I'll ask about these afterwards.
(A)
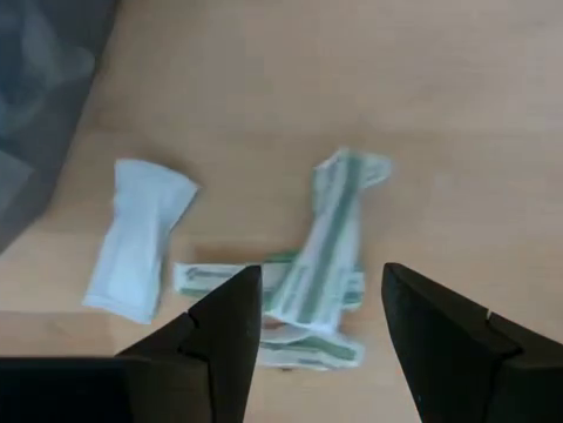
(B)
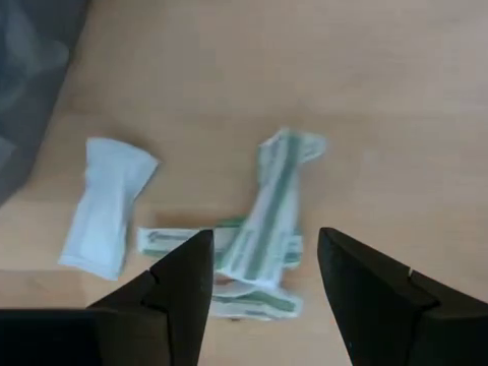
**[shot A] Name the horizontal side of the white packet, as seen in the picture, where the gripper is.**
right

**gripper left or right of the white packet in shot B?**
right

